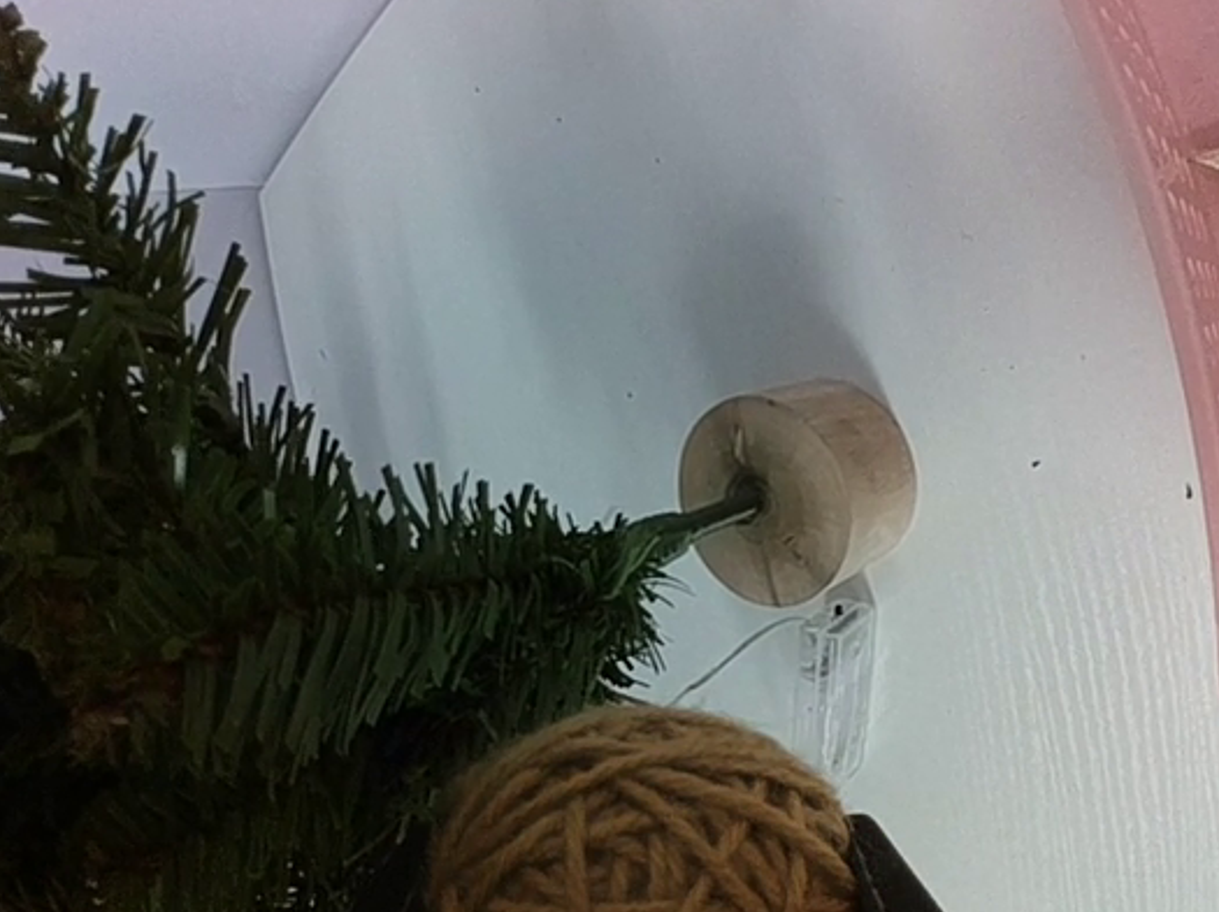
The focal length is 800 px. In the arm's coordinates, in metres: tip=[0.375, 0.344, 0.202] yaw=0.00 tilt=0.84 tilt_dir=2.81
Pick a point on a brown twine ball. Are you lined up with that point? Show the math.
Brown twine ball: at (646, 862)
Spot straight below the gripper: (642, 865)
Error right in the picture: about 0.014 m
Error up in the picture: about 0.016 m
Picture right, in the arm's axes = (cos(yaw), sin(yaw)) = (cos(0.00), sin(0.00)) = (1.000, 0.000)
Picture up, in the arm's axes = (-sin(yaw), cos(yaw)) = (0.000, 1.000)
Move = error right * picture right + error up * picture up = 0.014 * (1.000, 0.000) + 0.016 * (0.000, 1.000) = (0.014, 0.016) m
Target = tip + move = (0.375, 0.344) + (0.014, 0.016) = (0.389, 0.360) m
Length of the move = sqrt(0.014^2 + 0.016^2) = 0.021 m
Lined up (within 0.02 m)? 0.021 >= 0.02, so no
